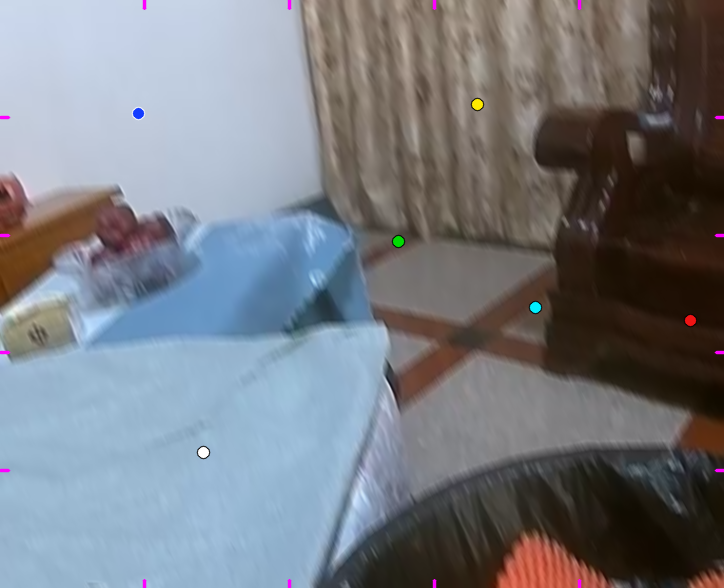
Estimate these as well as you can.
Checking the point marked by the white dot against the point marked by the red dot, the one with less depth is the point marked by the white dot.
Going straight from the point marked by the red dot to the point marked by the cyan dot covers 0.70 m.
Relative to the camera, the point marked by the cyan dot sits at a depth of 1.92 m.
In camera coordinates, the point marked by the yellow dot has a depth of 2.37 m.
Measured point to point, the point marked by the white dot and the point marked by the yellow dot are 2.07 m apart.
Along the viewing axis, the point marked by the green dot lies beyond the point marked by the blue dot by 0.48 m.
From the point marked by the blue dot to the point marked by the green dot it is 1.17 m.
